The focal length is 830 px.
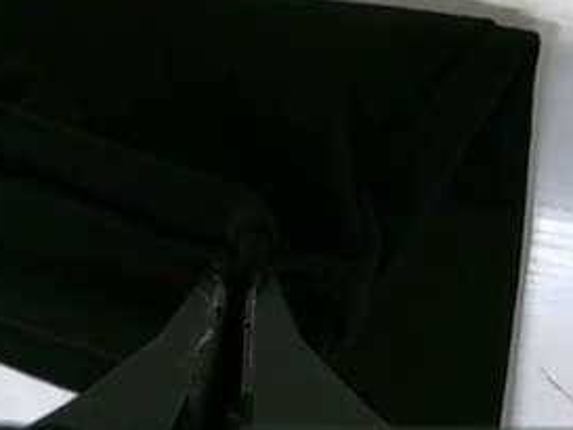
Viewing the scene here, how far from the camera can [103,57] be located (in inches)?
10.76

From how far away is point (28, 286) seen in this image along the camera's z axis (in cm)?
20.3

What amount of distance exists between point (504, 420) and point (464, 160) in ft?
0.309

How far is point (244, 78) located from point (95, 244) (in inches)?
3.27

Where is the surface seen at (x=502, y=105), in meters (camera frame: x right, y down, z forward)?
(0.060, -0.030, 0.229)

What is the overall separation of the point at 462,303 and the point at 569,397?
0.046 m

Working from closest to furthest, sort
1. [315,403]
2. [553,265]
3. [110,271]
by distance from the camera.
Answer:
[315,403] < [110,271] < [553,265]

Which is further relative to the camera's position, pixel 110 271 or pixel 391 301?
pixel 391 301

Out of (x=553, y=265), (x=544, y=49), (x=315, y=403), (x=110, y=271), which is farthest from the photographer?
(x=553, y=265)

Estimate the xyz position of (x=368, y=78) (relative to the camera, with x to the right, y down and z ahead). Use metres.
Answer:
(0.024, -0.040, 0.238)

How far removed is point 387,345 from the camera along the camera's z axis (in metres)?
0.273

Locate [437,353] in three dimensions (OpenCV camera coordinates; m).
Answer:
(0.049, 0.045, 0.269)

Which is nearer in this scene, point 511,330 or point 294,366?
point 294,366

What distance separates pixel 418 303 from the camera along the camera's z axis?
263 millimetres

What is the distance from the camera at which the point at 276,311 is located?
0.120 m

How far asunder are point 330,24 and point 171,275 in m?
0.098

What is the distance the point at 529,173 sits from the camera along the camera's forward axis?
239 millimetres

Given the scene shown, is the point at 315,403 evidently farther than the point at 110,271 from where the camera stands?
No

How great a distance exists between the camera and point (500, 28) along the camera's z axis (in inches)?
8.84

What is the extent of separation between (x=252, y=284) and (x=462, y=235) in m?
0.128

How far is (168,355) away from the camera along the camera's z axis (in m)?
0.102

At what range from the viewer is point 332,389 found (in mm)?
91

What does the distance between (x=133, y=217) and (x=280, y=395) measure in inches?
4.26
